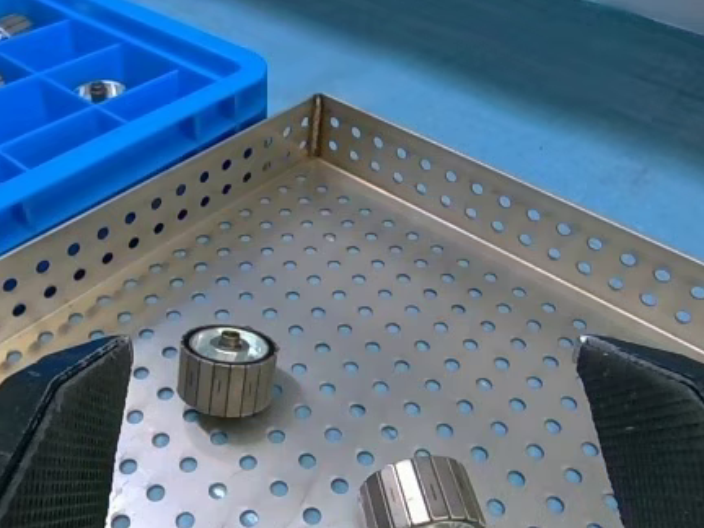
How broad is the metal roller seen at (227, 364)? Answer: 0.033 meters.
